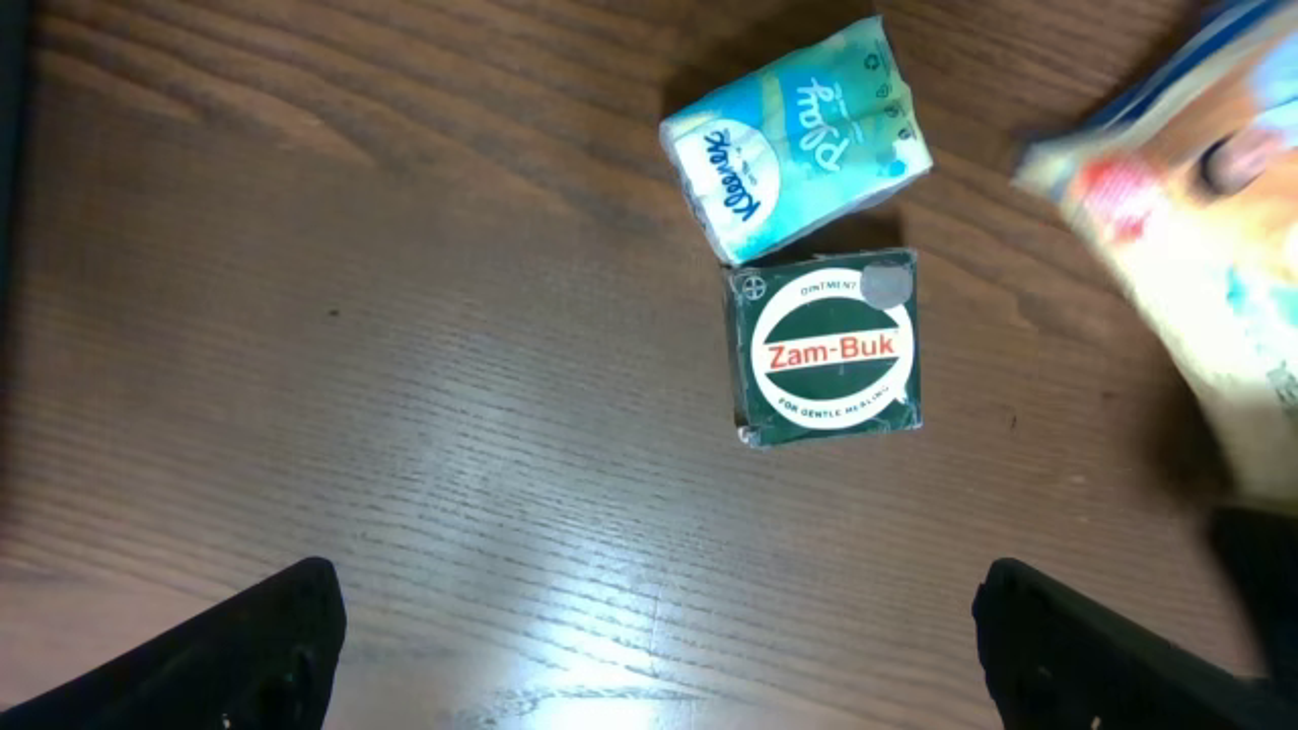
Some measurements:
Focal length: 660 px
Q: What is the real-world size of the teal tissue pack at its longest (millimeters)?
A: Best guess, 75 millimeters.
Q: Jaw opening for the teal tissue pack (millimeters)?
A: Around 50 millimeters, I'd say.
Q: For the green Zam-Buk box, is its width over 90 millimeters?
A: No.
